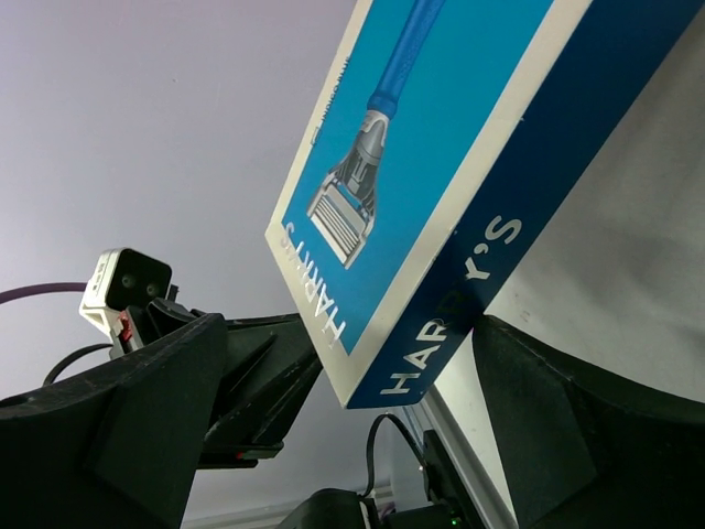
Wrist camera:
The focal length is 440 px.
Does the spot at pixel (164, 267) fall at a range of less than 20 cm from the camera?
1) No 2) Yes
1) No
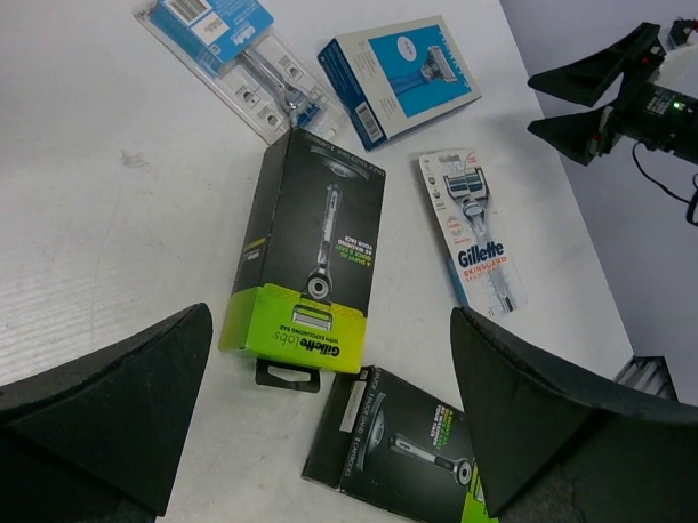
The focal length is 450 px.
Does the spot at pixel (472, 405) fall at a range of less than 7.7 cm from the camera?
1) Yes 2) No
2) No
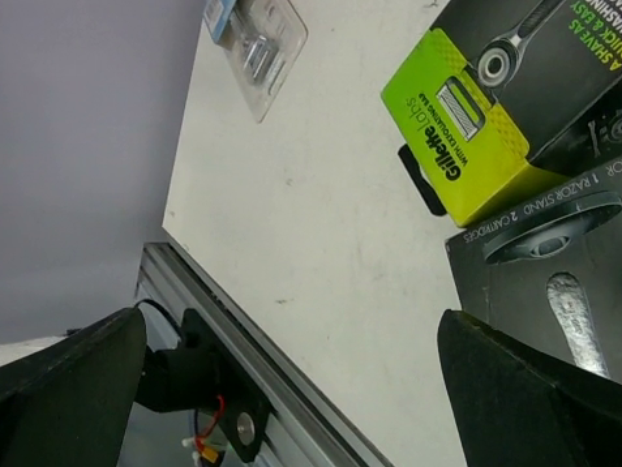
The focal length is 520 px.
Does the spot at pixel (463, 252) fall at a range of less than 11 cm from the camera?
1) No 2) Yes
1) No
